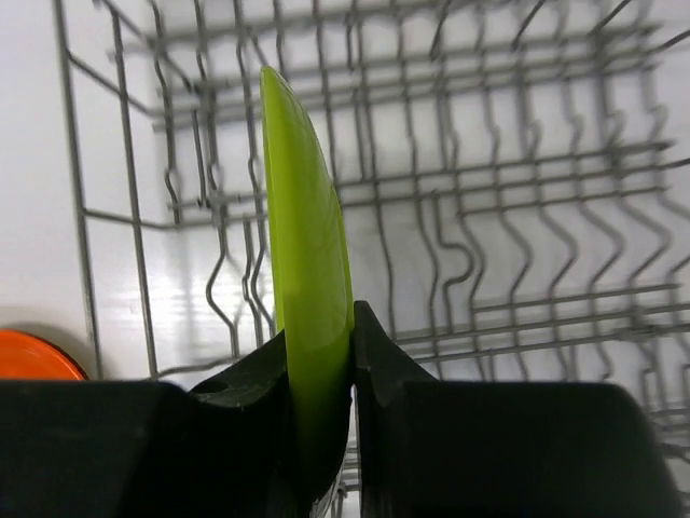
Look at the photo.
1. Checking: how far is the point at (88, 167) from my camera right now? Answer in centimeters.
31.0 cm.
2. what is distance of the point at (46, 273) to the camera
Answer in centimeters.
30.8 cm.
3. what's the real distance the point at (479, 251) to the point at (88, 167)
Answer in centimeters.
29.3 cm.
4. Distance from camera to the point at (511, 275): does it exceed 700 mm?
No.
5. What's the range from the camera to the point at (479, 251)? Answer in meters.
0.305 m.
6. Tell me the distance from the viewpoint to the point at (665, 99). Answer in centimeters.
30.5 cm.
